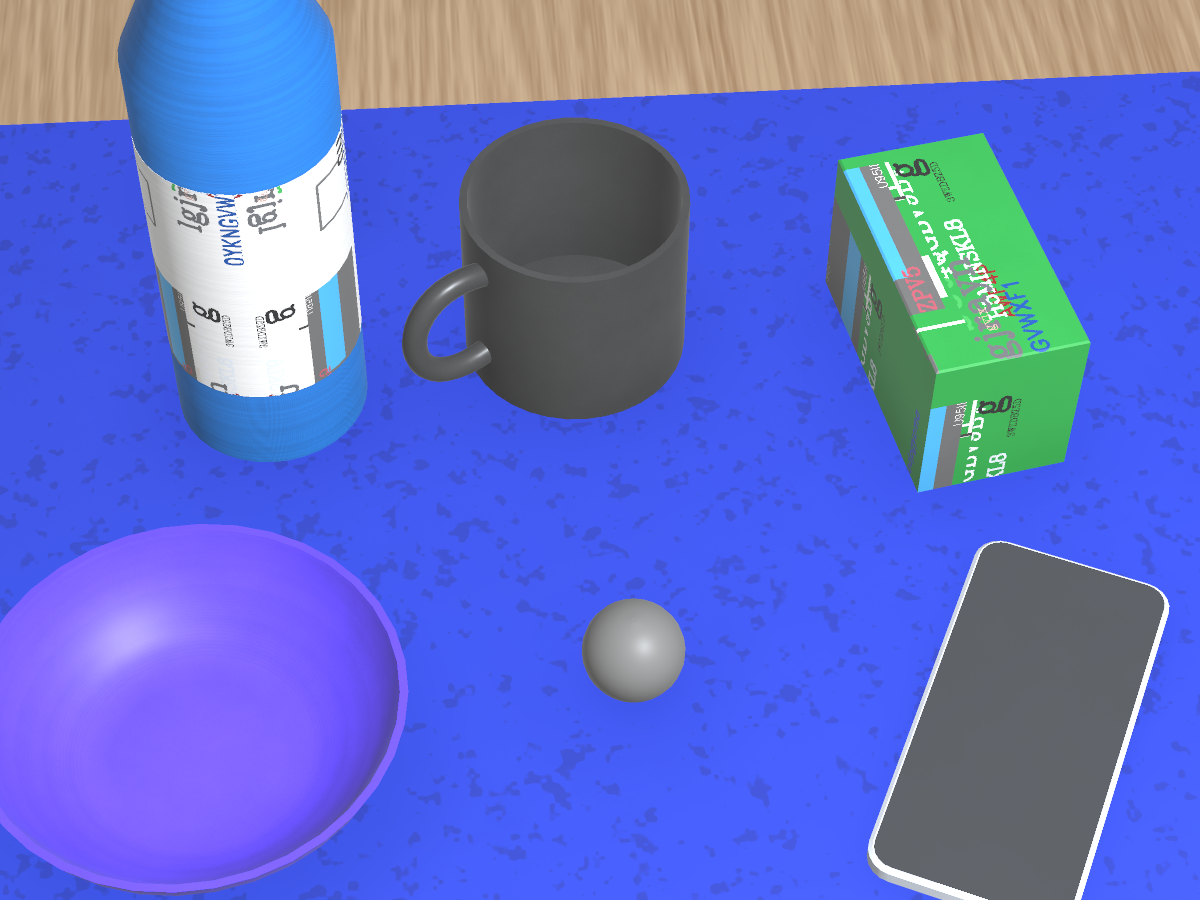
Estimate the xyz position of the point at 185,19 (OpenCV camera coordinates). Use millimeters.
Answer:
(-140, -145, 890)

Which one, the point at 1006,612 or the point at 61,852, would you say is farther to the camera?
the point at 1006,612

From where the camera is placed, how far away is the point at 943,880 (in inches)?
36.30

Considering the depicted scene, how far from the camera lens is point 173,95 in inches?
35.61

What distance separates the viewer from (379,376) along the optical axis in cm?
107.8

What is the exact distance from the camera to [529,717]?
974 mm

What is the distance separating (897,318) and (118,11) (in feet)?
4.302

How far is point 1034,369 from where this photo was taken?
999 mm

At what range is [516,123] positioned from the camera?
1.173m

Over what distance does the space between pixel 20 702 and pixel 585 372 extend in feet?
0.831

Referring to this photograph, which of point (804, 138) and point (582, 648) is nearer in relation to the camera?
point (582, 648)

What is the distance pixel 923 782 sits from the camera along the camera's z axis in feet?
3.108

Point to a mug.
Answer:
[566,228]

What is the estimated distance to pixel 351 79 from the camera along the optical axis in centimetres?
213.5

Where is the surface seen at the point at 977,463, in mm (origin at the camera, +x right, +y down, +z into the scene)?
(148, 5, 1036)

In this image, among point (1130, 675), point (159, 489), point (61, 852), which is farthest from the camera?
point (159, 489)

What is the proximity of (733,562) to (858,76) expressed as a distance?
1184 millimetres

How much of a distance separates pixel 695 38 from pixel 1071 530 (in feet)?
3.942

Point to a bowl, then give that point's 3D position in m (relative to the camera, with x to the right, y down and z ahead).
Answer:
[194,708], at (-0.149, 0.095, 0.971)
